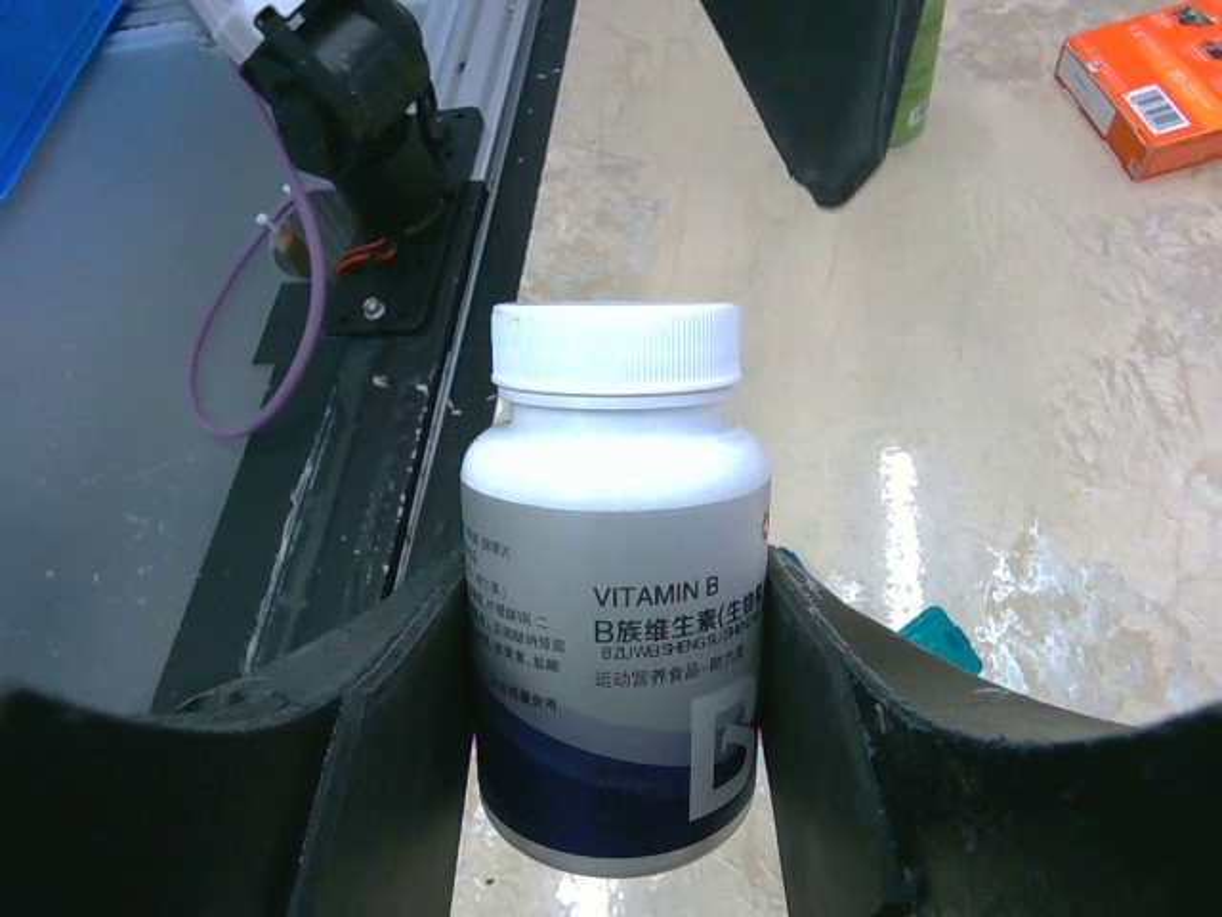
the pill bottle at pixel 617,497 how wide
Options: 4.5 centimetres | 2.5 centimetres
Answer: 4.5 centimetres
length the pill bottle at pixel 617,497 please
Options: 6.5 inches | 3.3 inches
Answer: 3.3 inches
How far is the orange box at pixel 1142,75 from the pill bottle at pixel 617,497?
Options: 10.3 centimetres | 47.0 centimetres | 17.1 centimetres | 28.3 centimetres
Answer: 47.0 centimetres
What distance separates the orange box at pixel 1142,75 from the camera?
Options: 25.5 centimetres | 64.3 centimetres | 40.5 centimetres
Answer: 40.5 centimetres
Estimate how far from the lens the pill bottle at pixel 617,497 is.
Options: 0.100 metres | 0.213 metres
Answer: 0.100 metres
